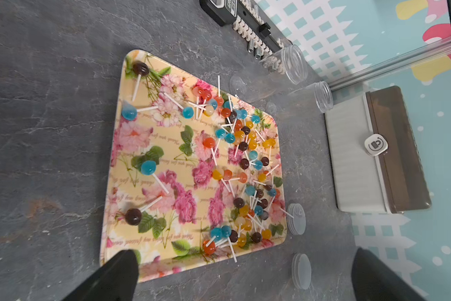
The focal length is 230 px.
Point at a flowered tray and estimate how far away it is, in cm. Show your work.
Location: (163, 137)
Edges: (164, 275), (187, 72)
Apparent size = √((187 − 164)² + (275 − 72)²) = 204 px
Real size ≈ 21.2 cm
Depth = focal length × real size ÷ apparent size = 230 × 21.2 ÷ 204 = 23.9 cm
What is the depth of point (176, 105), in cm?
27.7
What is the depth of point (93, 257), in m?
0.18
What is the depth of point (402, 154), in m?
0.58
